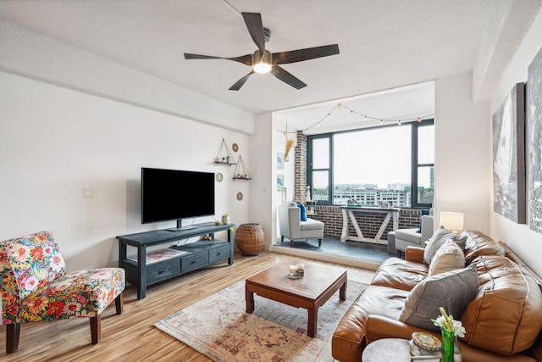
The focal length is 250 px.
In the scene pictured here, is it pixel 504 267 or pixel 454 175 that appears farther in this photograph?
pixel 454 175

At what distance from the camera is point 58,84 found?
266cm

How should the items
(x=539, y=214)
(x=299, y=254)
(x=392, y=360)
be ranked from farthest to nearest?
(x=299, y=254) > (x=539, y=214) > (x=392, y=360)

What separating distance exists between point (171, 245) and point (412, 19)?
3.94 meters

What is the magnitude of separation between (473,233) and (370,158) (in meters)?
3.62

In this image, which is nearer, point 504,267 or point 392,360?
point 392,360

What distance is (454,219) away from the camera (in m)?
3.00

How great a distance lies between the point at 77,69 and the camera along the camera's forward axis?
2.69 metres

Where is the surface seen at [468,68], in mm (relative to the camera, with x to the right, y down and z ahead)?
(2372, -1351, 3059)

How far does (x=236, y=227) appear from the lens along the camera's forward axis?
4.96 metres

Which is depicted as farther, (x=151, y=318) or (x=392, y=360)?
(x=151, y=318)

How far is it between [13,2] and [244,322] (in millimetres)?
3252

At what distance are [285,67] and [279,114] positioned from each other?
2176mm

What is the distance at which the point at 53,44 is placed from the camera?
2.52 meters

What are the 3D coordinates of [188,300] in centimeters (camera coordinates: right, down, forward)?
(-91, 132, 281)

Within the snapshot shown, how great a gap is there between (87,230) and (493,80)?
4.58 metres

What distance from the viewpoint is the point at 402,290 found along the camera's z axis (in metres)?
2.18

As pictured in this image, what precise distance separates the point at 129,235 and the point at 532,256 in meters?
3.82

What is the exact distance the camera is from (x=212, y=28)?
231cm

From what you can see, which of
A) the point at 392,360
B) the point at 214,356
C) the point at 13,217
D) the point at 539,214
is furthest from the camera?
the point at 13,217

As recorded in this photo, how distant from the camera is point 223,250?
3.93 metres

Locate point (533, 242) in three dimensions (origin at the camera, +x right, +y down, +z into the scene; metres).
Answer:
(1.74, 0.41, 1.69)

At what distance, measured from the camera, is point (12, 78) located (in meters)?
2.41
